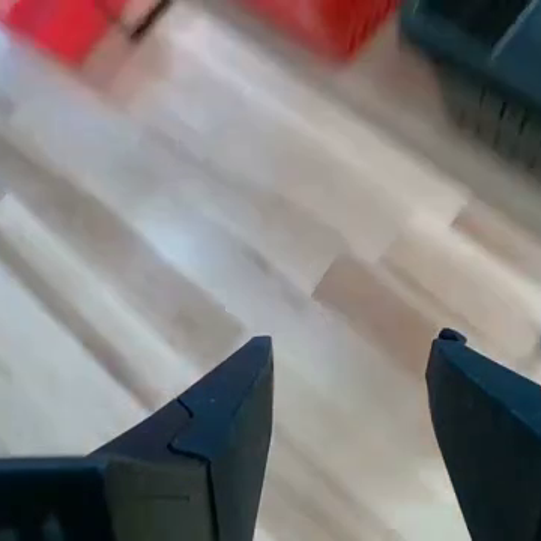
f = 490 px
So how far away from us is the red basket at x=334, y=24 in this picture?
36.4 cm

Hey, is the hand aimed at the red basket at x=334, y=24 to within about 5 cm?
No

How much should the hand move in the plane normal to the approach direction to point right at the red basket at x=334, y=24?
0.9 cm right, 10.2 cm up

